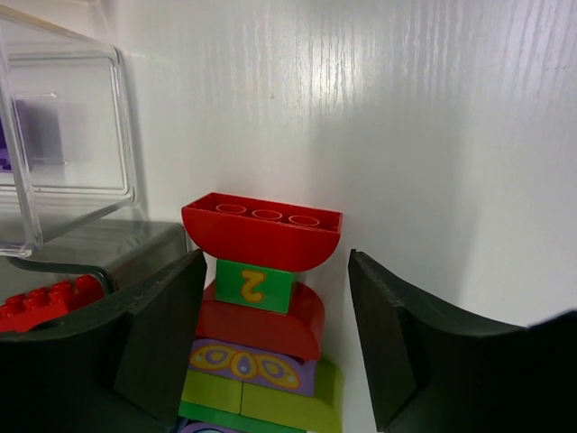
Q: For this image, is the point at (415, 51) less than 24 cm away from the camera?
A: Yep.
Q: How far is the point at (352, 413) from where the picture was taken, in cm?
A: I'd estimate 19.0 cm.
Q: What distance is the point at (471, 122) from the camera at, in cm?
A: The depth is 14.2 cm.
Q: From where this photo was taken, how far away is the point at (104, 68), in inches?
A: I'd estimate 6.4 in.
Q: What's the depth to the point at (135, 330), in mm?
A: The camera is 85 mm from the point at (135, 330).
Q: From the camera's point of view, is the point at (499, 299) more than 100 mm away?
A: Yep.
